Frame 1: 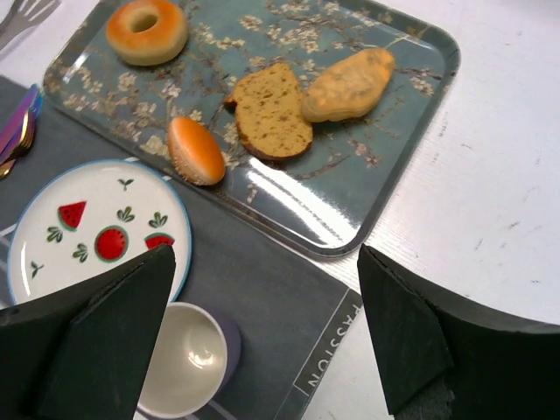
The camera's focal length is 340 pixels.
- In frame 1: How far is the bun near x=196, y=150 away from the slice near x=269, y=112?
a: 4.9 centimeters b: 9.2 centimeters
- b: 9.2 centimeters
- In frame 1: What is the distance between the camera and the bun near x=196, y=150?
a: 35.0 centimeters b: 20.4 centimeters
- a: 35.0 centimeters
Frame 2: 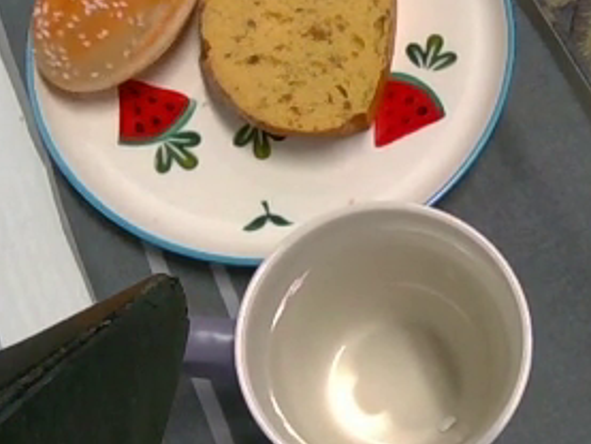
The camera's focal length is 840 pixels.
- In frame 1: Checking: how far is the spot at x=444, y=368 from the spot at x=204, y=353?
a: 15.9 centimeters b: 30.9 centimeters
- b: 30.9 centimeters
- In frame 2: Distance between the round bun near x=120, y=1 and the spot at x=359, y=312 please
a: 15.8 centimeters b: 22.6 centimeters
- a: 15.8 centimeters
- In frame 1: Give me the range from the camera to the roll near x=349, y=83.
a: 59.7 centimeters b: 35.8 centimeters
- b: 35.8 centimeters
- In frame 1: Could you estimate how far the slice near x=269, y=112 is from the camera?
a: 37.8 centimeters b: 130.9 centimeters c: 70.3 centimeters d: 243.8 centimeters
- a: 37.8 centimeters
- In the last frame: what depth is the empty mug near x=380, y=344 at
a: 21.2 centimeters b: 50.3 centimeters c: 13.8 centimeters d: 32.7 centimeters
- d: 32.7 centimeters
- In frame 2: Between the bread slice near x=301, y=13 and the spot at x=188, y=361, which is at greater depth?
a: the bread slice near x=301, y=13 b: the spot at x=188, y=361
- a: the bread slice near x=301, y=13
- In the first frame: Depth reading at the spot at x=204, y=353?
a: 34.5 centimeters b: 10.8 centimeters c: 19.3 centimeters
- a: 34.5 centimeters
